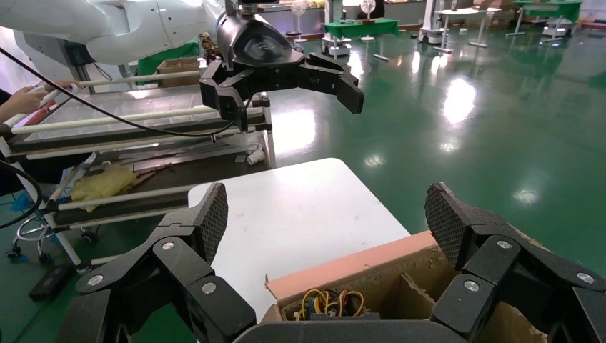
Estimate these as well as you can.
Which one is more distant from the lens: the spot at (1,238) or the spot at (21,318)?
spot at (1,238)

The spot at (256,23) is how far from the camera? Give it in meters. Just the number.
0.35

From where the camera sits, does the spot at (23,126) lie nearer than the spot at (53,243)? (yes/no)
Yes

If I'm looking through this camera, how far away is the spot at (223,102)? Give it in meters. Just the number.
0.26

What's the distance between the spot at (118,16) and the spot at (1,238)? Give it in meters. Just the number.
2.50

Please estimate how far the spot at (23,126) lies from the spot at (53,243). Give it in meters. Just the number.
1.09

